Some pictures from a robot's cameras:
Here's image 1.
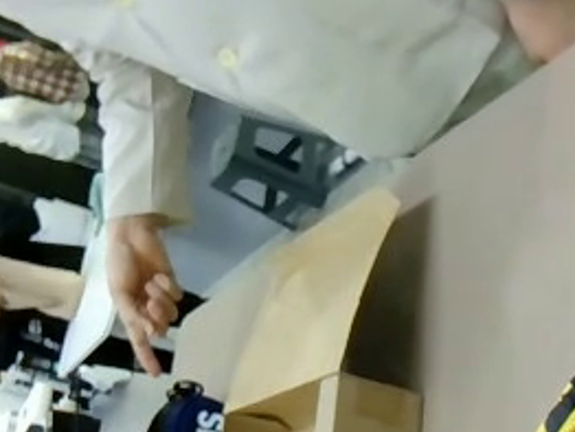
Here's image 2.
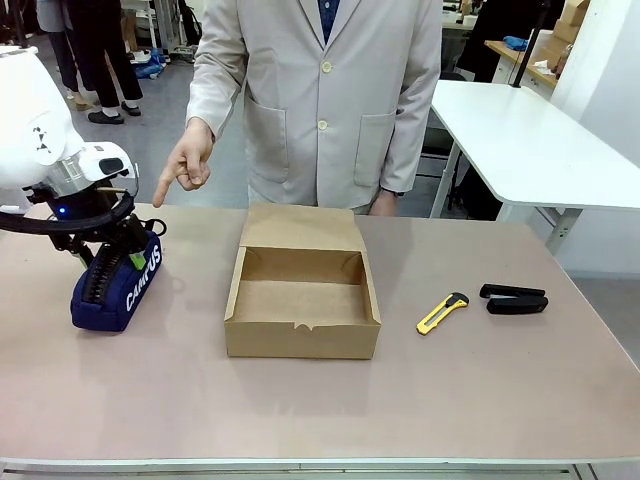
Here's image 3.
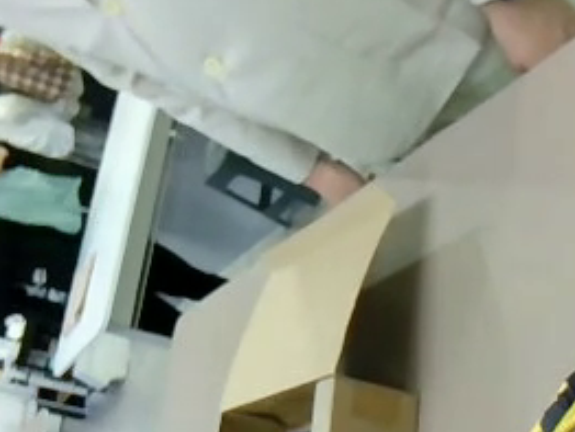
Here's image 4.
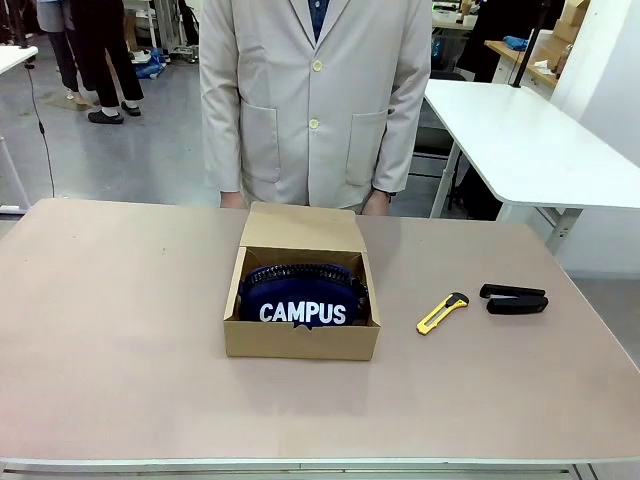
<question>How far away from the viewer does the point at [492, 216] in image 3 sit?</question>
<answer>65.3 cm</answer>
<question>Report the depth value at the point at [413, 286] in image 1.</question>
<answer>74.1 cm</answer>
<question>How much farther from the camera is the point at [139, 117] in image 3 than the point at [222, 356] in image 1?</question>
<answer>122.5 cm</answer>
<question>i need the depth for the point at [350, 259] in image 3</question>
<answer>73.1 cm</answer>
